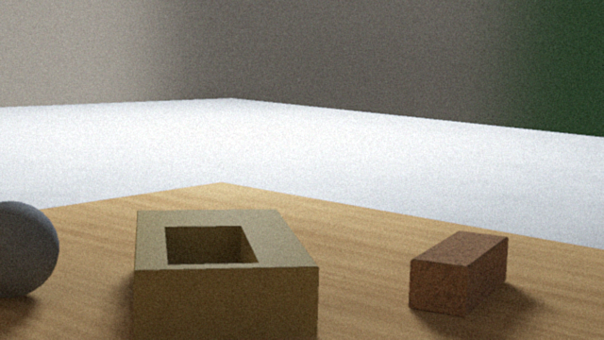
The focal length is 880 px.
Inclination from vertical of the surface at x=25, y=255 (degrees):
4 degrees
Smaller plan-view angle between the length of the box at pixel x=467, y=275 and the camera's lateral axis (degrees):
63 degrees
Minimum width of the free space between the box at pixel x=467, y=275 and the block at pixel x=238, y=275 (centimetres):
4.4 centimeters
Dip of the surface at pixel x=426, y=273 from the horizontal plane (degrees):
90 degrees
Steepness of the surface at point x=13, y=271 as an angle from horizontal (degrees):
77 degrees
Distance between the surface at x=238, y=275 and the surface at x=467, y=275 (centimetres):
9.4 centimeters
